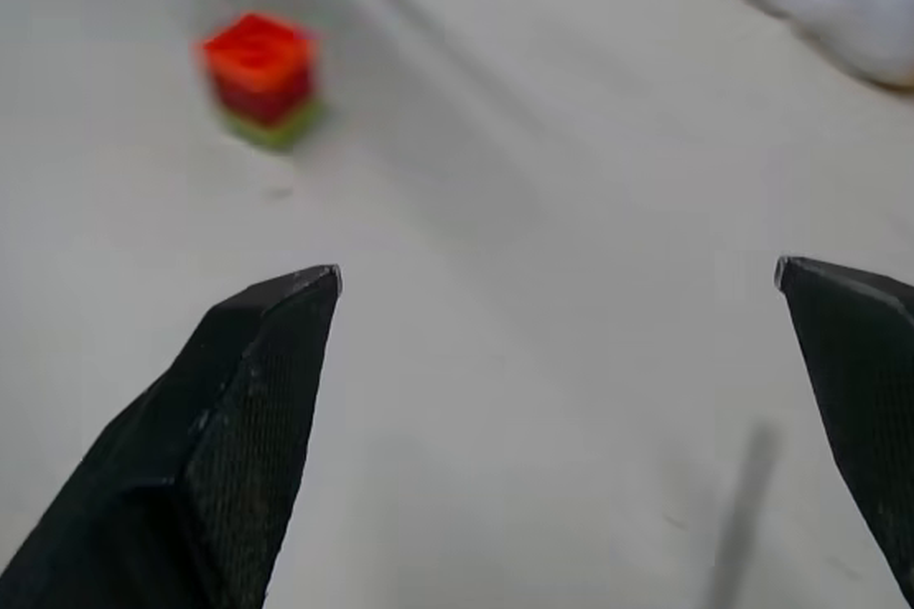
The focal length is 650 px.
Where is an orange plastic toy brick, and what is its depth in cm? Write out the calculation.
Location: (261, 60)
Edge pixels: (246, 15), (288, 143)
Span in pixels = √((288 - 246)² + (143 - 15)²) = 135 px
Actual span ≈ 5.2 cm
Depth = focal length · actual span / span in pixels = 650 · 5.2 / 135 = 25.0 cm
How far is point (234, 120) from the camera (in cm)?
25.8
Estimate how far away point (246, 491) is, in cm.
6.7
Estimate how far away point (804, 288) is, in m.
0.10
